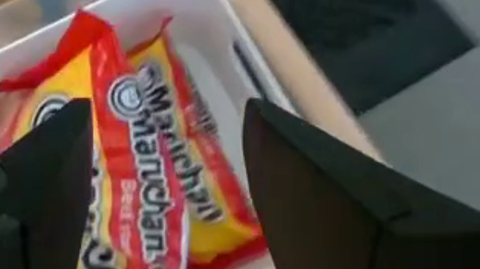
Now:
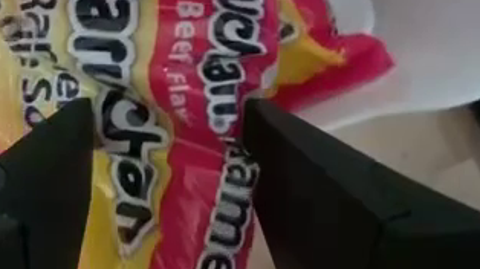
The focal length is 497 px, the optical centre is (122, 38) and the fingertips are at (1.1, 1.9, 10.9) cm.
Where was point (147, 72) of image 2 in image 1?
[108, 228]
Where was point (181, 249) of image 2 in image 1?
out of view
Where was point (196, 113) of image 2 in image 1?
[136, 251]
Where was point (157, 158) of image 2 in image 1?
out of view
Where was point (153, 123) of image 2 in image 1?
[113, 262]
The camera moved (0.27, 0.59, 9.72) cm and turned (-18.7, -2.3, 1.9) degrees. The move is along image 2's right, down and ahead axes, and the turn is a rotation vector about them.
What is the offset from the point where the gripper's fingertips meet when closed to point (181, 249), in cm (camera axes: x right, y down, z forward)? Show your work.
In image 1: out of view, so can't triangulate
Estimated depth ~ 9.4 cm
Right of the camera = (x - centre x) * depth / focal length = (181 - 122) * 9.4 / 497 = 1.1 cm
Down from the camera = (y - centre y) * depth / focal length = (249 - 38) * 9.4 / 497 = 4.0 cm
Offset = (right, down, depth) - fingertips = (1.1, 4.0, 9.4) - (1.1, 1.9, 10.9) = (0.0, 2.1, -1.5) cm
Between the fingers? maybe
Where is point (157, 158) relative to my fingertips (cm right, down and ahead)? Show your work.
In image 1: out of view, so can't triangulate
Estimated depth ~ 9.7 cm
Right of the camera = (x - centre x) * depth / focal length = (157 - 122) * 9.7 / 497 = 0.7 cm
Down from the camera = (y - centre y) * depth / focal length = (158 - 38) * 9.7 / 497 = 2.3 cm
Offset = (right, down, depth) - fingertips = (0.7, 2.3, 9.7) - (1.1, 1.9, 10.9) = (-0.4, 0.4, -1.2) cm
Between the fingers? yes
